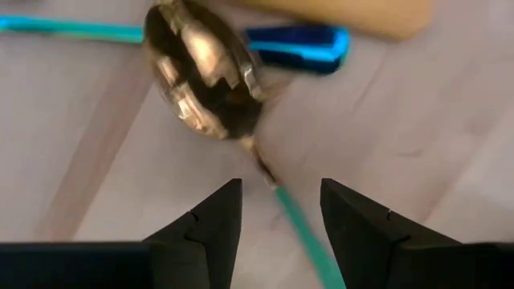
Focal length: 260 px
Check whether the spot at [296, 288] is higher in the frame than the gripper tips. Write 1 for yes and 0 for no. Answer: 0
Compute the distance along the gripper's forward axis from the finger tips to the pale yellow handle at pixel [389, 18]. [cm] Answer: Around 1.3 centimetres
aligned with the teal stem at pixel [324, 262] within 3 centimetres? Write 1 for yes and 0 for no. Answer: 0
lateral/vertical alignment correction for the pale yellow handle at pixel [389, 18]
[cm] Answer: 4.0 centimetres right and 6.8 centimetres up
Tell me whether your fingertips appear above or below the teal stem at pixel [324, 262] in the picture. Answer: Above
